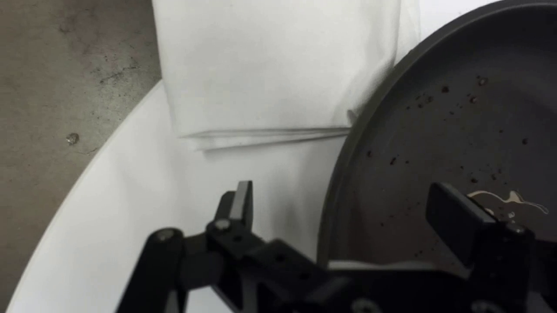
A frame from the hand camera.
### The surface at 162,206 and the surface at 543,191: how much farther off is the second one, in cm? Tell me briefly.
Approximately 4.8 cm.

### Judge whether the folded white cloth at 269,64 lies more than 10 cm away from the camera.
yes

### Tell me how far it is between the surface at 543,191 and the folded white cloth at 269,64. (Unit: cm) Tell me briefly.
24.2 cm or so.

